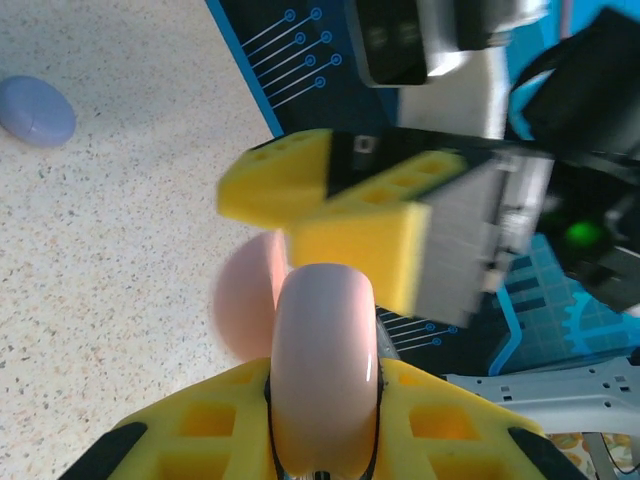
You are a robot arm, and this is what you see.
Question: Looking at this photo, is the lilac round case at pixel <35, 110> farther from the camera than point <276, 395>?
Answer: yes

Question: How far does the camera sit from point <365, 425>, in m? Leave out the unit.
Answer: 0.07

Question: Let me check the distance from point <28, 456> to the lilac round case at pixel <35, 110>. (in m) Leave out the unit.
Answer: 0.21

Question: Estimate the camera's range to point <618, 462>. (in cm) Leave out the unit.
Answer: 70

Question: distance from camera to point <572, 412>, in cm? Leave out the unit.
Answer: 38

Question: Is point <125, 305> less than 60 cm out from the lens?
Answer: yes

